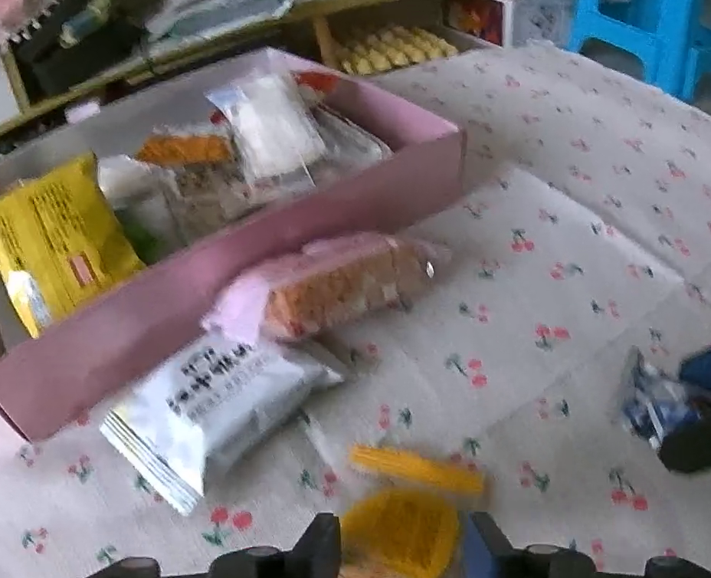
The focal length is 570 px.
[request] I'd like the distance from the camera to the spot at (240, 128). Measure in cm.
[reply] approx. 27.8 centimeters
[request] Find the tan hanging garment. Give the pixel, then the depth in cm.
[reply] not found
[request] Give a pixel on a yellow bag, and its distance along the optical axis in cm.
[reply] (51, 253), 20.2 centimeters
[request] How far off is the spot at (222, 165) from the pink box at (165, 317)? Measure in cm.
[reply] approx. 9.9 centimeters
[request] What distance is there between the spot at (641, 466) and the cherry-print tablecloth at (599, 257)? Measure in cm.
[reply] approx. 12.1 centimeters
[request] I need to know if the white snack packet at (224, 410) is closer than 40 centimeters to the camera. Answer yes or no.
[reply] yes
